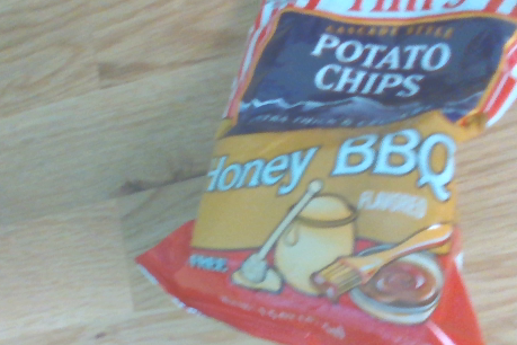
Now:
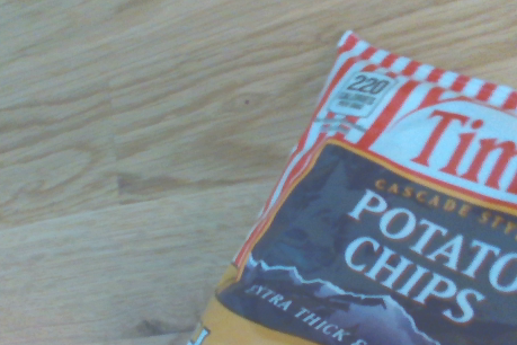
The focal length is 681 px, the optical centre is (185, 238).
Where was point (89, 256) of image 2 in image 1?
[75, 135]
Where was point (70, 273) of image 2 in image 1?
[58, 151]
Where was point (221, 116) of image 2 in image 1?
[185, 8]
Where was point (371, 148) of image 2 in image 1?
[316, 8]
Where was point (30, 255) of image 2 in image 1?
[20, 140]
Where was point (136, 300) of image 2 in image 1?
[120, 166]
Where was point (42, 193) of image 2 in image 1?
[28, 86]
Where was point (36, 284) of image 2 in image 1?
[27, 164]
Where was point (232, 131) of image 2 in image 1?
[195, 19]
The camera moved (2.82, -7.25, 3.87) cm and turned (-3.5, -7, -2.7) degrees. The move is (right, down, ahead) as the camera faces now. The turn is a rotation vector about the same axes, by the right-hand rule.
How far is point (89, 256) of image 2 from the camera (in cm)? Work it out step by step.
Match in image 1: (75, 135)
Lens distortion: small
Without the rotation = (75, 135) rotated by (3.5, 7, 2.7) degrees = (164, 90)
Parallax in y = 90 − 256 = -166 px
Pixels from centre = 90 − 238 = -148 px
Depth = (focal length × move down − pixels from centre × move ahead) / parallax = (681 × (-7.25) − (-148) × 3.87) / (-166) = (-4937.25 − (-572.76)) / (-166) = -4364.49 / (-166) = 26.3 cm
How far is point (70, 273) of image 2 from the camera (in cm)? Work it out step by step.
Match in image 1: (58, 151)
Lens distortion: small
Without the rotation = (58, 151) rotated by (3.5, 7, 2.7) degrees = (147, 106)
Parallax in y = 106 − 273 = -167 px
Pixels from centre = 106 − 238 = -132 px
Depth = (focal length × move down − pixels from centre × move ahead) / parallax = (681 × (-7.25) − (-132) × 3.87) / (-167) = (-4937.25 − (-510.84)) / (-167) = -4426.41 / (-167) = 26.5 cm
